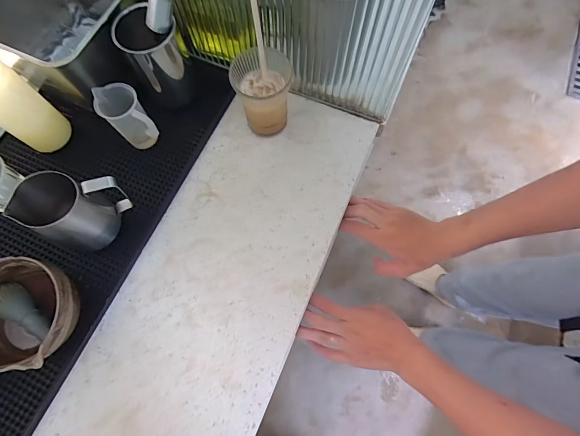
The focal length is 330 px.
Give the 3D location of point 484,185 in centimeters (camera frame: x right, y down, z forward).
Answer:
(74.3, -12.4, 127.0)

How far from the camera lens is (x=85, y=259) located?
0.46m

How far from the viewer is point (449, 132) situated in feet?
4.41

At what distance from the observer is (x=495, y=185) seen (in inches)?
48.54

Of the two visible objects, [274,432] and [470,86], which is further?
[470,86]

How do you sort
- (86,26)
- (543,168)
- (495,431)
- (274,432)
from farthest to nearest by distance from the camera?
(543,168) → (274,432) → (86,26) → (495,431)

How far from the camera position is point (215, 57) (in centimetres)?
55.1

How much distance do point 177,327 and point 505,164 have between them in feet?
4.40

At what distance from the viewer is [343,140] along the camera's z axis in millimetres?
521

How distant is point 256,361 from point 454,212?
106.8 cm

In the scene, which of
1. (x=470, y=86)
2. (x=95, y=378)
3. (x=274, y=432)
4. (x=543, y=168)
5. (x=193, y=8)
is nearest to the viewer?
(x=95, y=378)

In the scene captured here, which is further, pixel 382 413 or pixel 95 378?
pixel 382 413

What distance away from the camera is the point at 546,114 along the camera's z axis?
134.2cm

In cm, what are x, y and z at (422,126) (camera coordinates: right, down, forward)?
(54.0, -37.3, 135.5)

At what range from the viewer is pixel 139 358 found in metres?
0.42

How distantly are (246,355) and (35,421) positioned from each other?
0.860 feet

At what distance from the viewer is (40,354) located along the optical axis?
35.9 cm

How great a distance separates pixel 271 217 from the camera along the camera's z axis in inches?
19.12

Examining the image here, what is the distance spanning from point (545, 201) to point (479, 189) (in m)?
0.97

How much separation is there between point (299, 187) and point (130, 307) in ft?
0.94

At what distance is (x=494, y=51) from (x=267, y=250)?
4.916 feet

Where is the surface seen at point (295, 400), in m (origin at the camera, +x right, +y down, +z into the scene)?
(0.017, 0.596, 1.083)

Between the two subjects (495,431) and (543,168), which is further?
(543,168)
